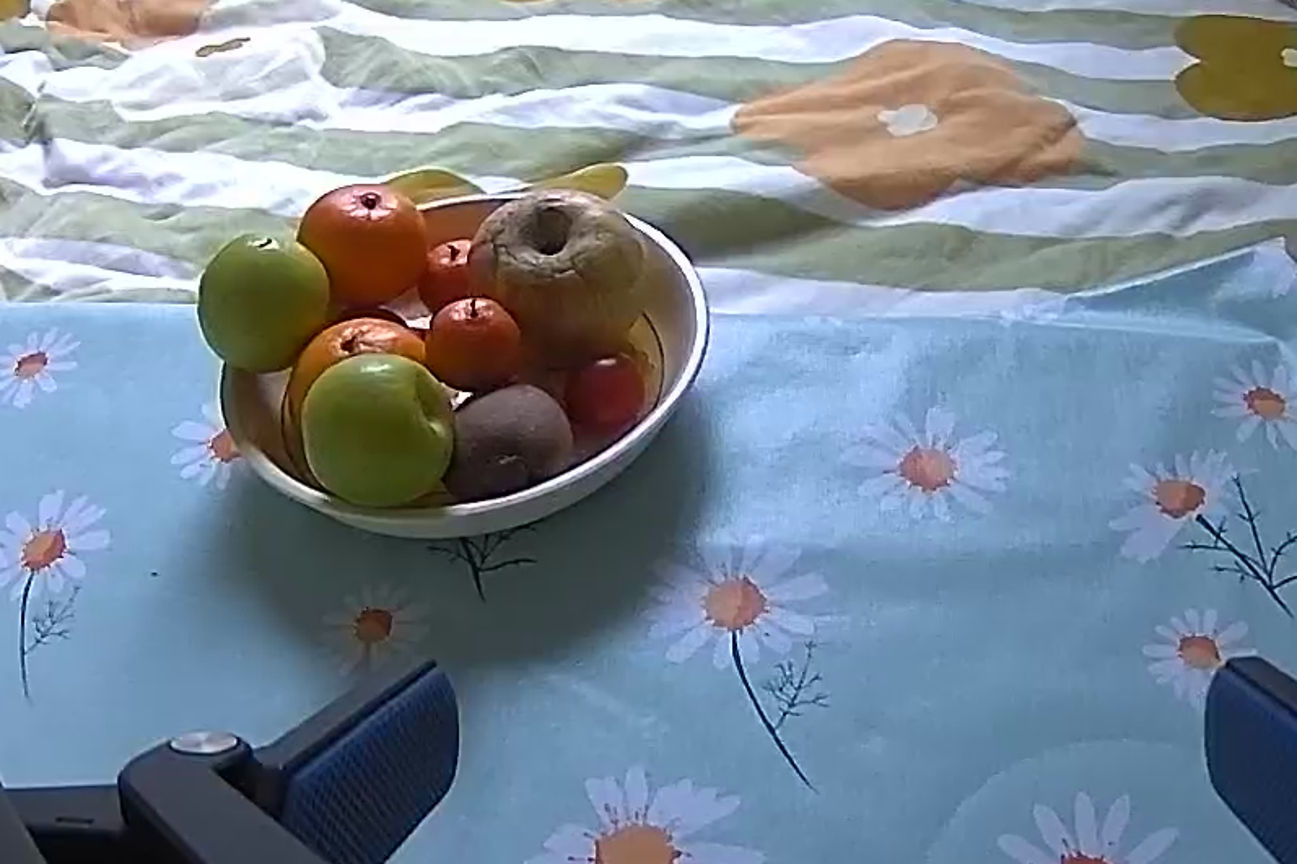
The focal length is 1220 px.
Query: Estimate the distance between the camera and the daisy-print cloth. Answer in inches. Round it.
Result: about 17 inches
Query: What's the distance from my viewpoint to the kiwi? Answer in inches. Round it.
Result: about 16 inches
